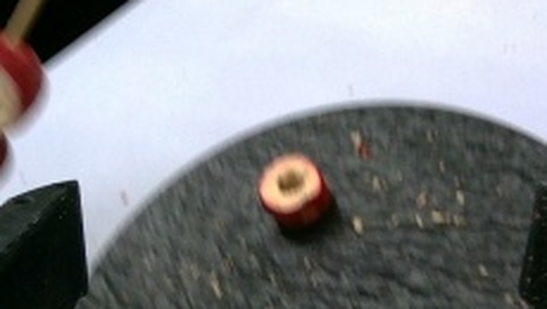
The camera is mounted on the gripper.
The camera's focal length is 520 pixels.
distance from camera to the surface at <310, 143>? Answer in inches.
Depth: 9.7 inches.
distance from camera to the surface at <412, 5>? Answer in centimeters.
Around 34.2 centimeters.
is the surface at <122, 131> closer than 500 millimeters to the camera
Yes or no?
yes
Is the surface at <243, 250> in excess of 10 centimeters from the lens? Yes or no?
yes
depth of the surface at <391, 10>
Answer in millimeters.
346 millimeters.
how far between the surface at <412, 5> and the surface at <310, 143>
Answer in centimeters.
That's roughly 15.1 centimeters.
